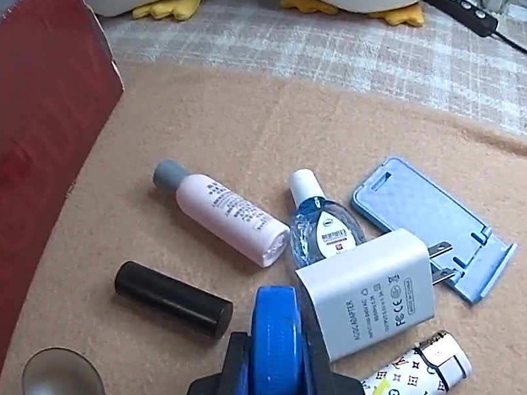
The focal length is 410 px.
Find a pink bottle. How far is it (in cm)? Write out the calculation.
Pixel: (221, 221)
Opposite edges: (206, 230), (232, 191)
Apparent size = √((232 - 206)² + (230 - 191)²) = 47 px
True size ≈ 2.1 cm
Depth = focal length · true size / apparent size = 410 · 2.1 / 47 = 18.3 cm
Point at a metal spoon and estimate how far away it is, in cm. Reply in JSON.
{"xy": [62, 392], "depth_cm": 15.0}
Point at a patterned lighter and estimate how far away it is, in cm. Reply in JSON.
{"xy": [412, 379], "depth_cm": 14.5}
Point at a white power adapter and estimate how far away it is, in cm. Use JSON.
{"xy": [366, 293], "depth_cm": 14.0}
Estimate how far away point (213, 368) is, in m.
0.163
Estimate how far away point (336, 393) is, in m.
0.091
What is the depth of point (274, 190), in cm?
19.9
